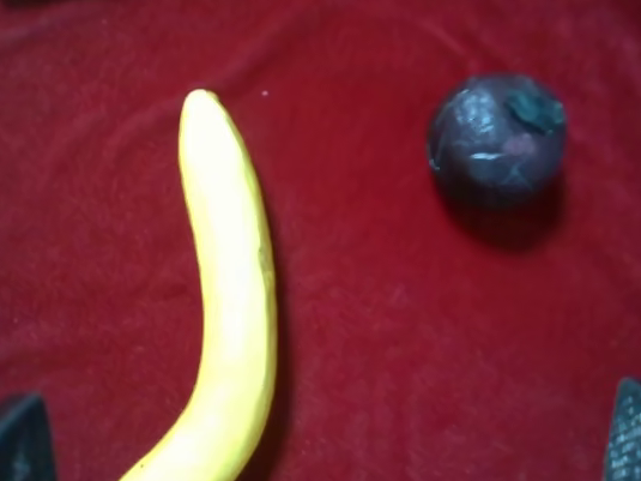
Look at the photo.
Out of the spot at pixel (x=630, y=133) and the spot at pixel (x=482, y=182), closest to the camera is the spot at pixel (x=482, y=182).
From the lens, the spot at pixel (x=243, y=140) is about 349 millimetres away.
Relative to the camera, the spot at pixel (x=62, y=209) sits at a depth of 343 millimetres.
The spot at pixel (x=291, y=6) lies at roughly 364 millimetres from the camera.
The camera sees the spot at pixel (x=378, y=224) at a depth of 342 millimetres.
